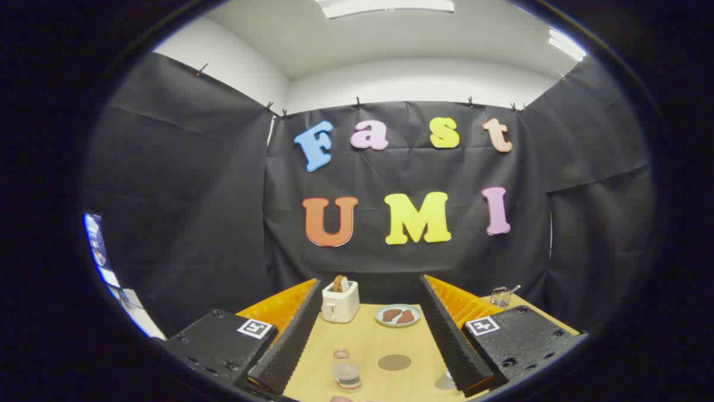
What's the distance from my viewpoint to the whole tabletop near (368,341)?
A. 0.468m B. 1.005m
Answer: A. 0.468m
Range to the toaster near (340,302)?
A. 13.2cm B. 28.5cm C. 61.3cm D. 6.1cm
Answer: C. 61.3cm
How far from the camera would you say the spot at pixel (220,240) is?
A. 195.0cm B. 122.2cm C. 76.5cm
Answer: C. 76.5cm
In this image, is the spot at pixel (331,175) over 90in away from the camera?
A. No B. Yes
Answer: A. No
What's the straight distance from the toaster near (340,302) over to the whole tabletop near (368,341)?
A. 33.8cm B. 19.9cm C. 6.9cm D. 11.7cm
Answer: B. 19.9cm
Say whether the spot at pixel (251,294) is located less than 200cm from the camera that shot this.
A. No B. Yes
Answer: B. Yes
